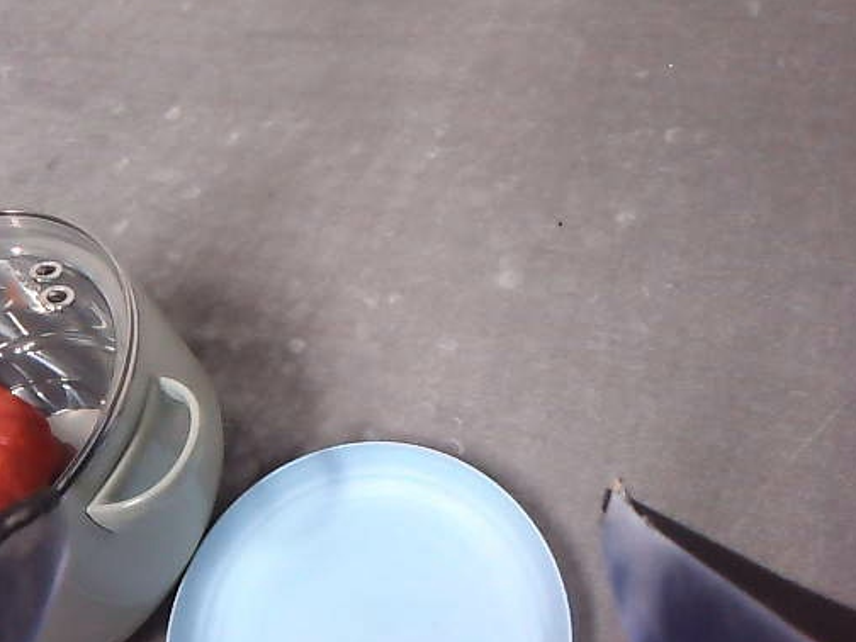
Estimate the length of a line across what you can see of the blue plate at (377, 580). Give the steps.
Actual size ≈ 19.8 cm
Edges: (174, 607), (568, 607)
Apparent size = 568 − 174 = 394 px
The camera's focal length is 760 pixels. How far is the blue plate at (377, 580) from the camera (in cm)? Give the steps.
Distance from the camera = focal length × actual size ÷ apparent size = 760 × 19.8 ÷ 394 = 38.2 cm
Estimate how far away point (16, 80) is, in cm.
80.0
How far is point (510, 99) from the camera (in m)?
0.597
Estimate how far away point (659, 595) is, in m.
0.111
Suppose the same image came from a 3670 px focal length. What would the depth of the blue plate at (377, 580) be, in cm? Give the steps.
Distance from the camera = focal length × actual size ÷ apparent size = 3670 × 19.8 ÷ 394 = 184.4 cm
